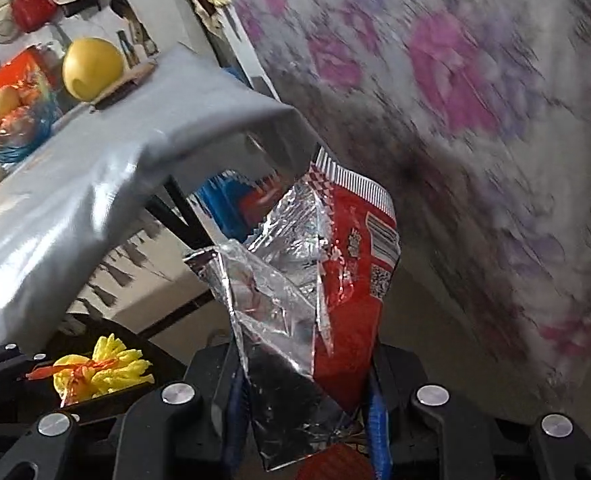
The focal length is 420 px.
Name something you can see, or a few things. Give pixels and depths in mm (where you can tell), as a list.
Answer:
- blue glass fruit bowl (19,131)
- grey cloth-covered table (36,226): 289 mm
- round yellow pomelo (93,69): 691 mm
- pink-and-purple flowered plastic sheet (440,23): 239 mm

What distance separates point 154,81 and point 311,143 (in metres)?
0.316

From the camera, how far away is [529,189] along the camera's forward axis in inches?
9.23

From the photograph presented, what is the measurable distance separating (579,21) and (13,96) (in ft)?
2.994

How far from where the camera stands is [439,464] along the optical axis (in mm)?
61

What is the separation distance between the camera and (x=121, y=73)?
0.751 meters

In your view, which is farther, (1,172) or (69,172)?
(1,172)

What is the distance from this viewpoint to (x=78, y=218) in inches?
9.96

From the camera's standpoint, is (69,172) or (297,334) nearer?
(297,334)

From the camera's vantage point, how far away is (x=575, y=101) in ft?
0.532

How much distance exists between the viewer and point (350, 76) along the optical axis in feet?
1.606

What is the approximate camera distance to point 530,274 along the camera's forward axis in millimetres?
281

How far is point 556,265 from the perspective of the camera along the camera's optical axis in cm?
24.6

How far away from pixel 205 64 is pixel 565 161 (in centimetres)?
37.2

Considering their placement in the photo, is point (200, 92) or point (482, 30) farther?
point (200, 92)

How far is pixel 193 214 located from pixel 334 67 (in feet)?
1.246

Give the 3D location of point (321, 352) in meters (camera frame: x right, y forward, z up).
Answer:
(0.006, 0.094, -0.026)

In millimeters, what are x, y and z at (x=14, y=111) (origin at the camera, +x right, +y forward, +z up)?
(-569, 666, 246)
